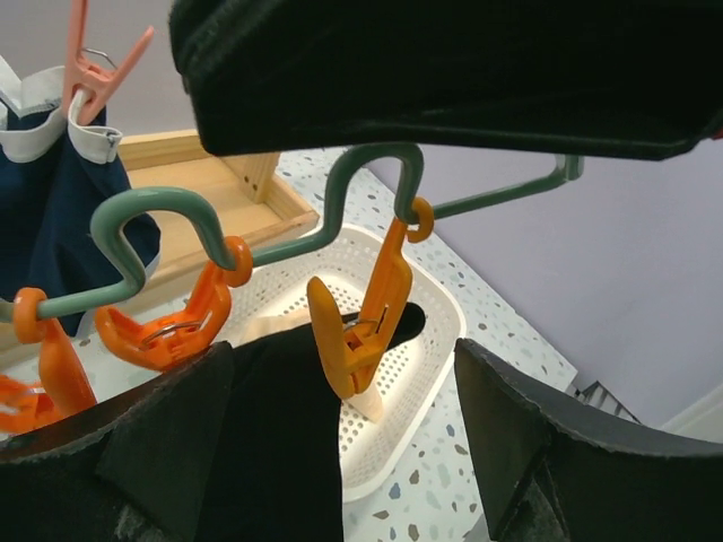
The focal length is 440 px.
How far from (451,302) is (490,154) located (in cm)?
32.0

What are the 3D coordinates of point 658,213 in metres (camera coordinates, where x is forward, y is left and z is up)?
(0.634, -0.421, 0.088)

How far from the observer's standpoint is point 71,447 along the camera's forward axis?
0.068 meters

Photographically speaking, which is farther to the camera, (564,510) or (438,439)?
(438,439)

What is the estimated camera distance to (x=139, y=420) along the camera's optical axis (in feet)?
0.278

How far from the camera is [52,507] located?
61mm

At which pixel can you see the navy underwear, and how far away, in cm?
(45, 216), 24.4 cm

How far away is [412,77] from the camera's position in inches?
2.39

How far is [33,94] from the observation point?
0.694 feet

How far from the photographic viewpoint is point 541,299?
78.0 cm

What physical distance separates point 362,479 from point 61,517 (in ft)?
1.233

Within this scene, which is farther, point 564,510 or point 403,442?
point 403,442

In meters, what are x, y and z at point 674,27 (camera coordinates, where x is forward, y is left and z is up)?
(0.062, -0.044, 0.035)

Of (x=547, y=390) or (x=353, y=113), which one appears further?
(x=547, y=390)

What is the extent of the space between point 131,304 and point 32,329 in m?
0.412

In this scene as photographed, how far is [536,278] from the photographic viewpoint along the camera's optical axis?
0.778m

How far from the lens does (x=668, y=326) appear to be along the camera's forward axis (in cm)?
66.5

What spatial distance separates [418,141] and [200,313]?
8.2cm
